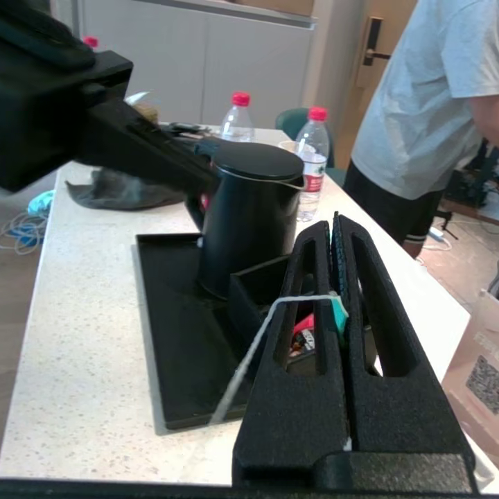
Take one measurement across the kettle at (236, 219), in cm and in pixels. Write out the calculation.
Real size ≈ 11.8 cm
Opposite edges: (204, 218), (295, 221)
Size in the image = √((295 − 204)² + (221 − 218)²) = 91 px
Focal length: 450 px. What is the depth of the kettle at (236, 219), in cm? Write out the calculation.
Distance = focal length × real size ÷ size in the image = 450 × 11.8 ÷ 91 = 58.4 cm
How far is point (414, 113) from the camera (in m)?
1.183
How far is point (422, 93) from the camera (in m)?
1.160
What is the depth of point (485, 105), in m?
1.030
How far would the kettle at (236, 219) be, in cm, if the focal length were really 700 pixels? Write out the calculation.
Distance = focal length × real size ÷ size in the image = 700 × 11.8 ÷ 91 = 90.8 cm
